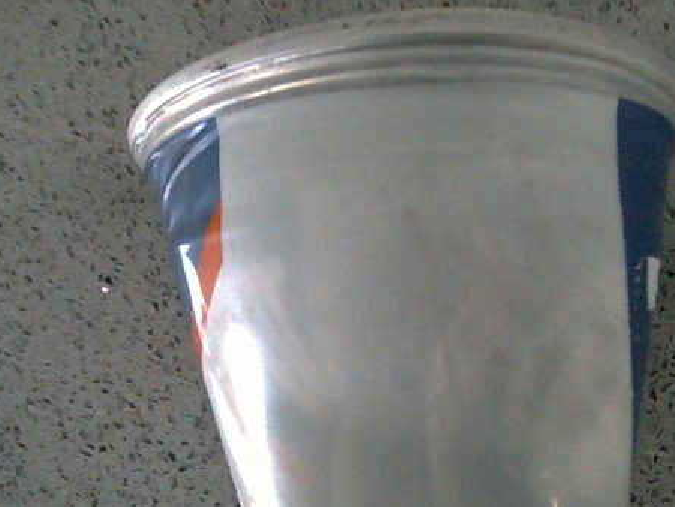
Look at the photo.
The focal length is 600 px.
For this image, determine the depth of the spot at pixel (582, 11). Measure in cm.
The camera is 13.4cm from the spot at pixel (582, 11).
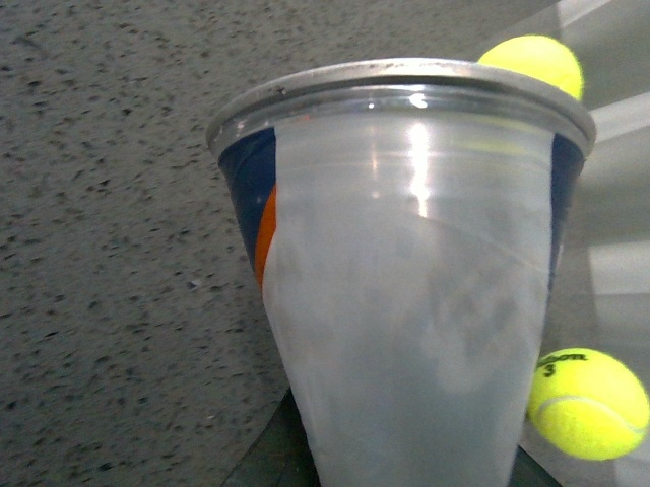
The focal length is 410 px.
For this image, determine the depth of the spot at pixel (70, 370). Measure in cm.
The camera is 10.5cm from the spot at pixel (70, 370).
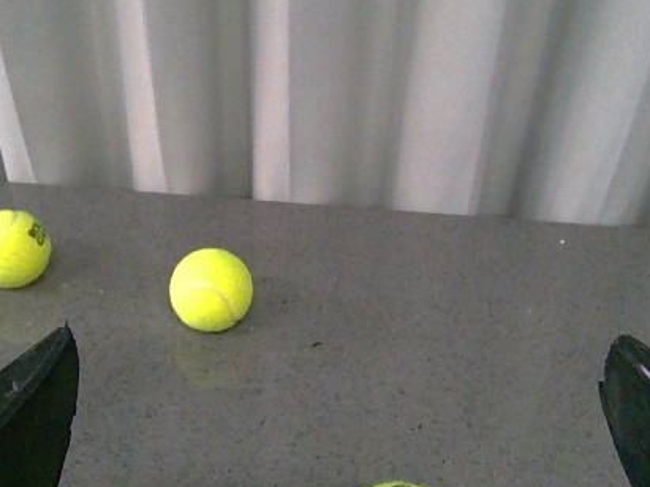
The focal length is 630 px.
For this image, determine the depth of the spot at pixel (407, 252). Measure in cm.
The camera is 64.2cm from the spot at pixel (407, 252).
